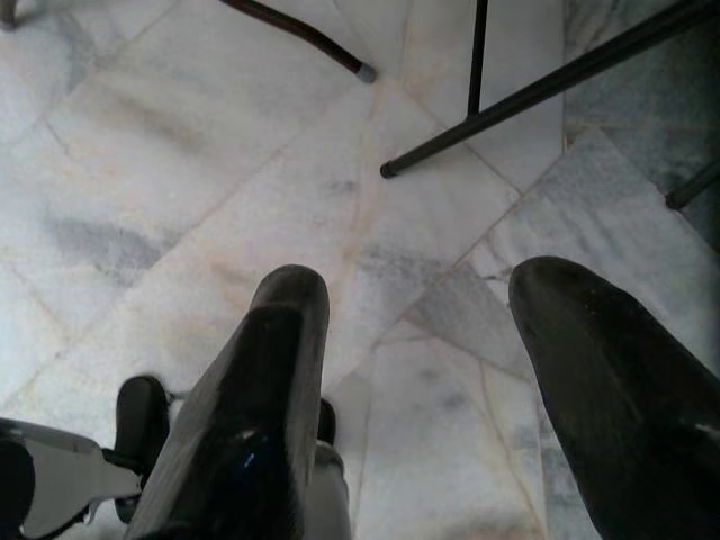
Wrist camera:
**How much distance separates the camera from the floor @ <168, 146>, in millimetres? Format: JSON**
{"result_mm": 704}

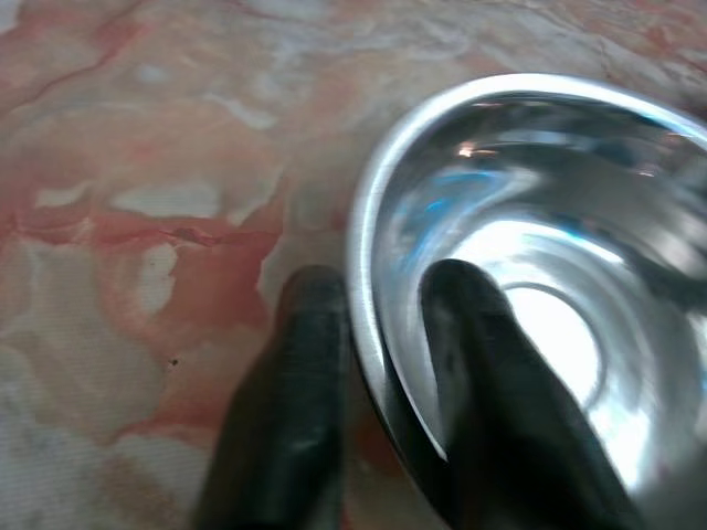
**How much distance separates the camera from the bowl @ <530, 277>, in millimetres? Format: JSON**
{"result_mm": 164}

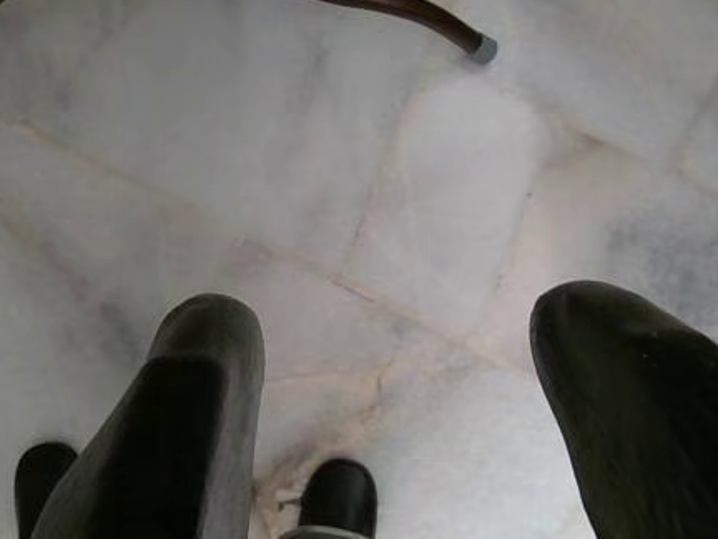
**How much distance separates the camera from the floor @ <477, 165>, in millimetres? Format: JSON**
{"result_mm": 686}

